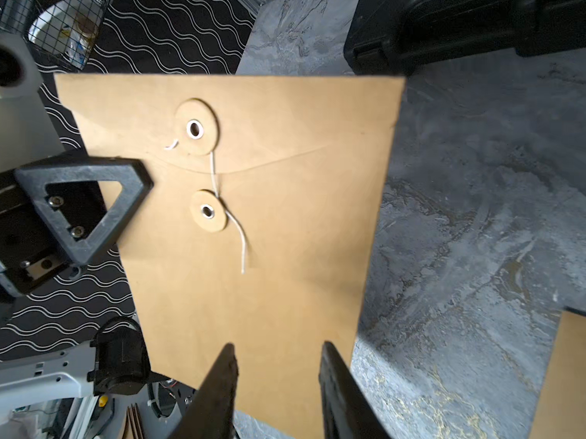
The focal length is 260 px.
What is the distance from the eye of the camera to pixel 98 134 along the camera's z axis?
14.1 cm

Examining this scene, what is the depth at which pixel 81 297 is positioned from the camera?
63.1 centimetres

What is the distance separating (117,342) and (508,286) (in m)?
0.52

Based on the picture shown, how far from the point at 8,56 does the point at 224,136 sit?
0.15 m

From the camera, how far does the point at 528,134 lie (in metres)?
0.23

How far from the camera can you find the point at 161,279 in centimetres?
18.1

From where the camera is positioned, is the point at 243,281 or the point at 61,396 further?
the point at 61,396

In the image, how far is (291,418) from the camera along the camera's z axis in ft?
0.63

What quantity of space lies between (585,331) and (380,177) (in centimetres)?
19.9

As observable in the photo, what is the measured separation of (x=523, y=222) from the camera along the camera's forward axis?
0.22 meters

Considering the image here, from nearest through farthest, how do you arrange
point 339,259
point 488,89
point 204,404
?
point 204,404 < point 339,259 < point 488,89

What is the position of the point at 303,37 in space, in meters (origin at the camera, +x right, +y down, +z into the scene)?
(0.018, -0.327, 0.487)

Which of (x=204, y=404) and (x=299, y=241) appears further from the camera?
(x=299, y=241)

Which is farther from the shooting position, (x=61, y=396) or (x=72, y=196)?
(x=61, y=396)

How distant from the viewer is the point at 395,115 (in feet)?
0.31

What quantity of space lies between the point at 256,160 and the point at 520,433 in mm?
259

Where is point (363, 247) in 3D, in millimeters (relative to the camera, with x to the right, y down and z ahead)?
(32, 12, 121)

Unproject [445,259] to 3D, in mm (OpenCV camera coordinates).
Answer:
(143, 35, 253)

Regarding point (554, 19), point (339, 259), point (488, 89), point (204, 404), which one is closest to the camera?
point (204, 404)

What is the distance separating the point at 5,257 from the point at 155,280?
8.3cm

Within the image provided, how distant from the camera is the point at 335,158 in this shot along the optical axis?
4.20 inches

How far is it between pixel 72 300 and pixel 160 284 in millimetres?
642

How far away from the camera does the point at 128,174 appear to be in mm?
140
